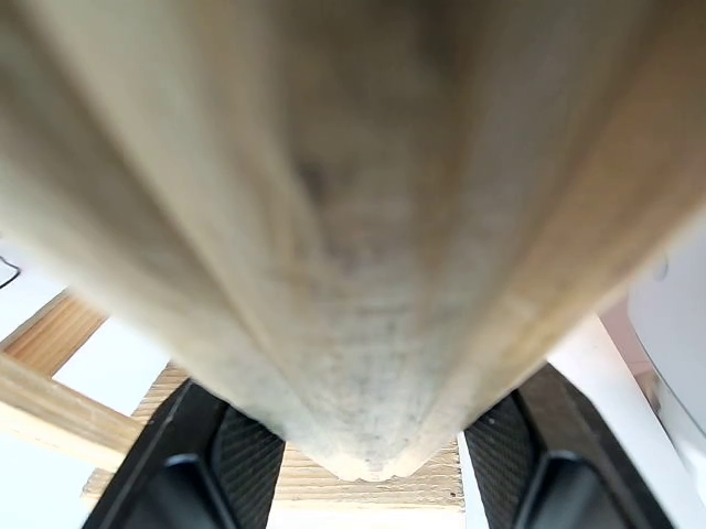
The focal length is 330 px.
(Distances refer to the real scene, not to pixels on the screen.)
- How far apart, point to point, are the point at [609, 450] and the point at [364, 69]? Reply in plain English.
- I'd say 2.6 inches.
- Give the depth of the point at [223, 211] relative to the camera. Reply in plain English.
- Maybe 1.6 inches.
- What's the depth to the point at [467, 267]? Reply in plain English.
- The camera is 1.8 inches from the point at [467, 267].
